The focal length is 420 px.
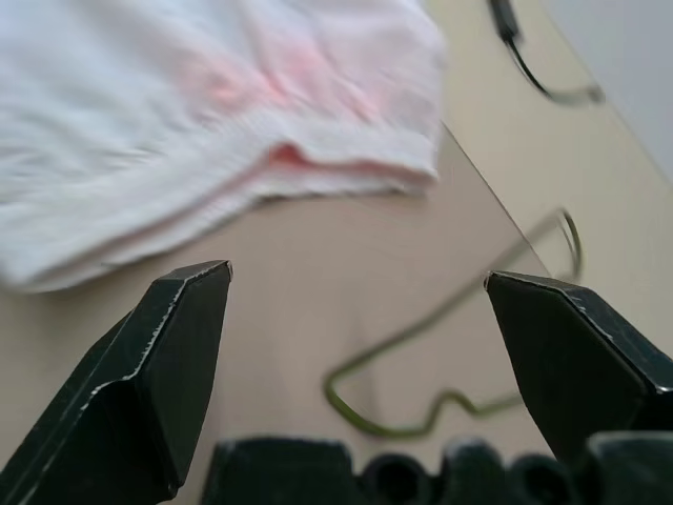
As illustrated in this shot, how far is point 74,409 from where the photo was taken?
5.3 cm

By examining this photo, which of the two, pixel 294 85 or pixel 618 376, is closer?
pixel 618 376

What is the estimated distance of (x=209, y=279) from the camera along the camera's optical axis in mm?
87

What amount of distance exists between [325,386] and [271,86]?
0.161 meters

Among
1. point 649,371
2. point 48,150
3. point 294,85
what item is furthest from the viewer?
point 294,85

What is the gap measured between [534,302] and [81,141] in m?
0.176

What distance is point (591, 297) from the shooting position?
0.239ft

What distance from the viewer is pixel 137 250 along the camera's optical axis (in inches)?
6.47

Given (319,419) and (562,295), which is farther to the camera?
(319,419)

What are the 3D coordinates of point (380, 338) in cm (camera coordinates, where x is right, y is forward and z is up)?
(2.6, 22.0, -4.6)

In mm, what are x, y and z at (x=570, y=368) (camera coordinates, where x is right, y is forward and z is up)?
(41, 70, -20)

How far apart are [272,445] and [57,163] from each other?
15.6cm

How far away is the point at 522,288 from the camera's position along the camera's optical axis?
0.283 ft

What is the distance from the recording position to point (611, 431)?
6.2 centimetres

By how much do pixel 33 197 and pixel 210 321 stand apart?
106mm

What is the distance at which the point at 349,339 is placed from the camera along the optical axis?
21.0 centimetres

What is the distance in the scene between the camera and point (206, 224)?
0.607 ft

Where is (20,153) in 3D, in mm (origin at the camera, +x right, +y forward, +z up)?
(-116, 154, 37)

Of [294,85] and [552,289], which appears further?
[294,85]

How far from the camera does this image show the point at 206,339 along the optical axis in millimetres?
83

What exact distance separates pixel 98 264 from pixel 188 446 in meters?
0.109

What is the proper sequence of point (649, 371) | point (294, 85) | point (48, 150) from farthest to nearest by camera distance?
point (294, 85)
point (48, 150)
point (649, 371)
